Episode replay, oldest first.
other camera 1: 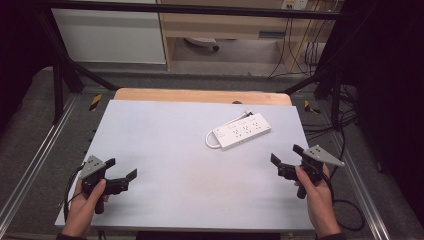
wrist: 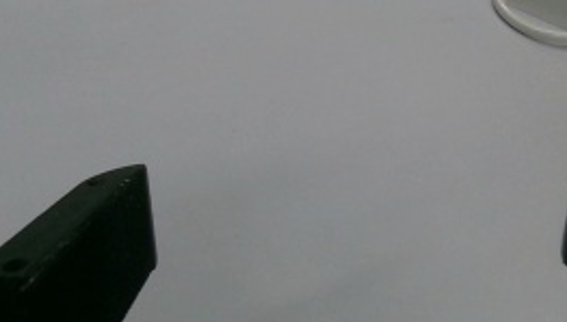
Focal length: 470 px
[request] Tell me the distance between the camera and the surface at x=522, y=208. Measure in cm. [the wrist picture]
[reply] Around 21.0 centimetres.
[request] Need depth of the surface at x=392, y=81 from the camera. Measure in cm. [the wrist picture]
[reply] Its depth is about 27.2 centimetres.
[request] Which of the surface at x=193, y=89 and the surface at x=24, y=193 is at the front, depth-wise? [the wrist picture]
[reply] The nearer one is the surface at x=24, y=193.
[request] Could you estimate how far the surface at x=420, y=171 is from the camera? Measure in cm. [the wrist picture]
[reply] It's 22.2 centimetres away.
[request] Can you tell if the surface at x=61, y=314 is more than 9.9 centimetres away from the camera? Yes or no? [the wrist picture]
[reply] No.
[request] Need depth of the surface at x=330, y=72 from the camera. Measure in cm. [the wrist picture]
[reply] 27.2 centimetres.
